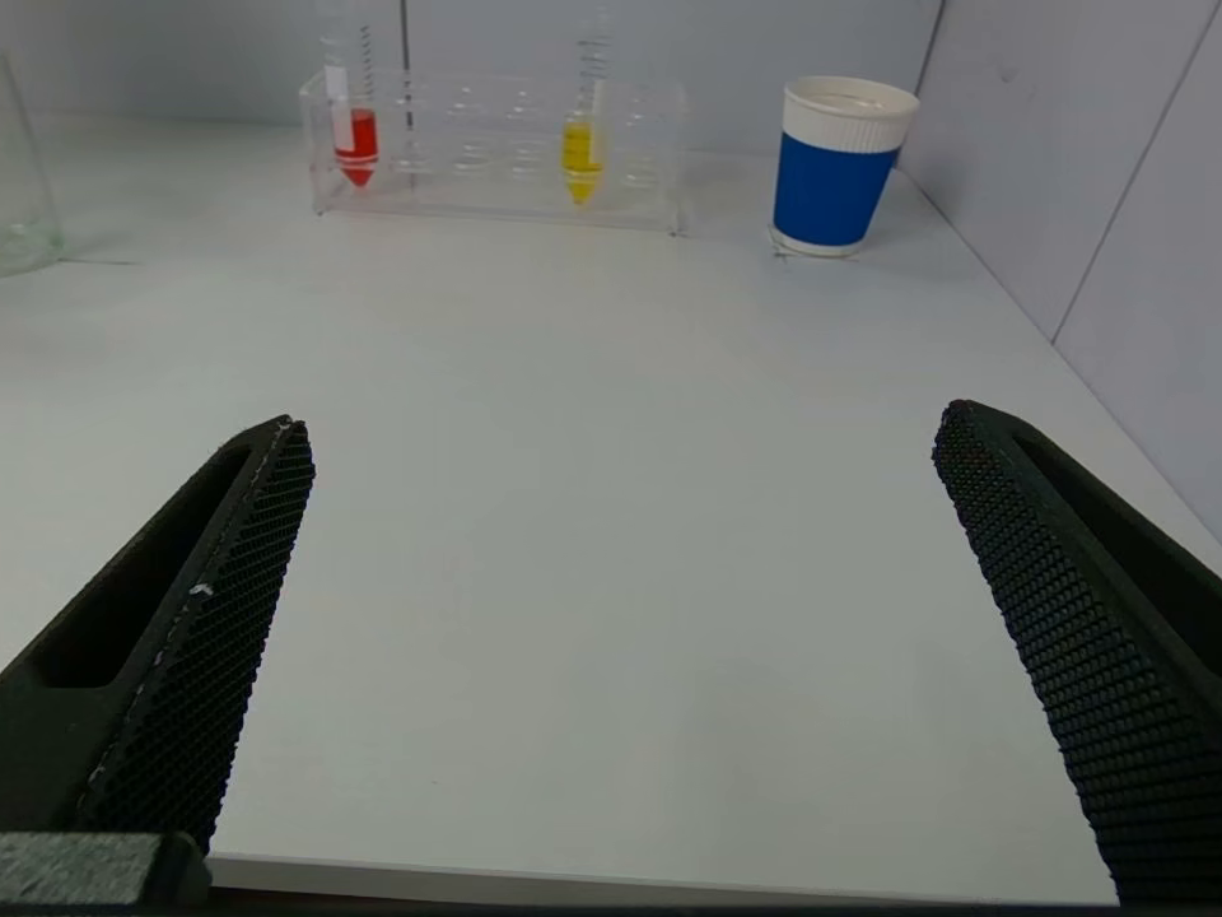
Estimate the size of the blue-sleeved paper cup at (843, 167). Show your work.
Real size ≈ 11.0 cm
Endpoints: (835, 256), (853, 78)
Size in the image = sqrt((853 - 835)^2 + (256 - 78)^2) = 179 px
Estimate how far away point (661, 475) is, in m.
0.335
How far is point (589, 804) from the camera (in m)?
0.223
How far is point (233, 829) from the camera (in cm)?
21.2
